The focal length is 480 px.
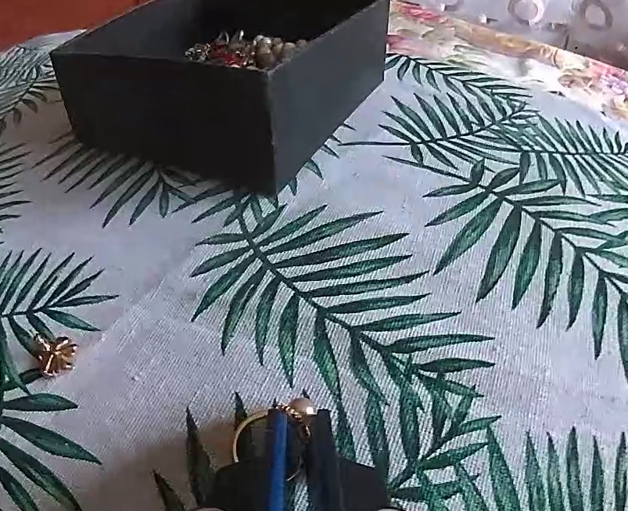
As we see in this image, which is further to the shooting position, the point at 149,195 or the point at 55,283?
the point at 149,195

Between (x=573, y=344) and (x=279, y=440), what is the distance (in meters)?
0.106

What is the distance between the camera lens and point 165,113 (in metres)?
0.191

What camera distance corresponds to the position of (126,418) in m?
0.129

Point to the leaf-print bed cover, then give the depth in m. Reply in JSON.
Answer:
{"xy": [457, 266], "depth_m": 0.170}

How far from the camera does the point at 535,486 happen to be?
112mm

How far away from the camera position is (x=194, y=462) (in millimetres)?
120

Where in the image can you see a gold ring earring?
[302,408]

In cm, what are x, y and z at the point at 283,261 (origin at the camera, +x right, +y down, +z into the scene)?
(-1.1, 0.2, 17.2)

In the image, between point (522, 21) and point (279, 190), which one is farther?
point (522, 21)

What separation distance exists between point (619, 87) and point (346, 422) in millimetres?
1249

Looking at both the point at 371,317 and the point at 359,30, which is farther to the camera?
the point at 359,30

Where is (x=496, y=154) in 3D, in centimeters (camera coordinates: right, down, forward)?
(8.9, -5.1, 22.1)

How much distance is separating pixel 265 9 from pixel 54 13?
0.986 meters

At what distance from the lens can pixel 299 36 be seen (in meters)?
0.265

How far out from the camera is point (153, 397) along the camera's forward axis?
0.134 metres

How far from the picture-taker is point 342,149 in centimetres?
22.1

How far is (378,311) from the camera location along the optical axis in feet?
0.508

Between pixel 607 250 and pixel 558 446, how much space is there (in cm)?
9.6
